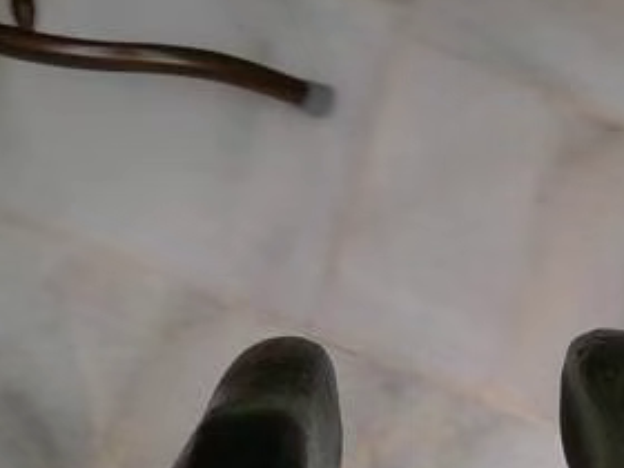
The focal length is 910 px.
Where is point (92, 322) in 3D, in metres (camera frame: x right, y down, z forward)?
(-0.164, 0.067, 0.682)

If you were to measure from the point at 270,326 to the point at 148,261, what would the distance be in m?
0.11

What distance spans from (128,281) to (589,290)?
13.63 inches

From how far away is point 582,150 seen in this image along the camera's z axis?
0.70m

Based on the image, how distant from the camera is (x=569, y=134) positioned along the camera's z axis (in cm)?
70.4

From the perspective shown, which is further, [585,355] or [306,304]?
[306,304]

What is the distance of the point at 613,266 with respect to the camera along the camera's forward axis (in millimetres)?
666

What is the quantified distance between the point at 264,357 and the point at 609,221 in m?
0.63

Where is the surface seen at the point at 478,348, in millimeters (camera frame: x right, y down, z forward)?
(122, 85, 656)

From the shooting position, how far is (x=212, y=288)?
68.3cm

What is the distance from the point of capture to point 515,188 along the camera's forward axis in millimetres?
691

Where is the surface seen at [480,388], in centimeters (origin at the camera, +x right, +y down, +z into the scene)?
(12.3, 11.3, 64.8)

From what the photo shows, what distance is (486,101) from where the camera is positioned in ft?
2.37

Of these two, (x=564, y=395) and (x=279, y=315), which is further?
(x=279, y=315)

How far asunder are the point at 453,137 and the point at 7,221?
35.3cm

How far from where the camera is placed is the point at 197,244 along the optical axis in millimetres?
694

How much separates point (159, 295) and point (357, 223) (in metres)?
0.16

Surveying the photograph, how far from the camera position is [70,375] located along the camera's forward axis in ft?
2.20

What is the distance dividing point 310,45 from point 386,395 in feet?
0.98

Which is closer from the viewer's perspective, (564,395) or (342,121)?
(564,395)

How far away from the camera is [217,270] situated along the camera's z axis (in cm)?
68.7
